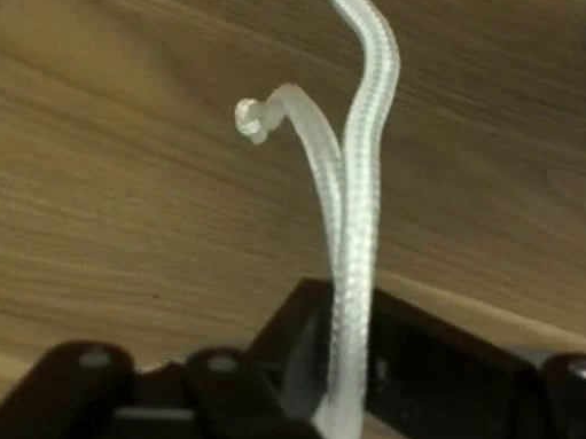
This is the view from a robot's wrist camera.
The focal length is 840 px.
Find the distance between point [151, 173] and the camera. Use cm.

39.2 cm

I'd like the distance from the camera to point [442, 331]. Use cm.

14.2 cm

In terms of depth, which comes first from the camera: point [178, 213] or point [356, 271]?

point [356, 271]

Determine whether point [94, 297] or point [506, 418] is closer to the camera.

point [506, 418]

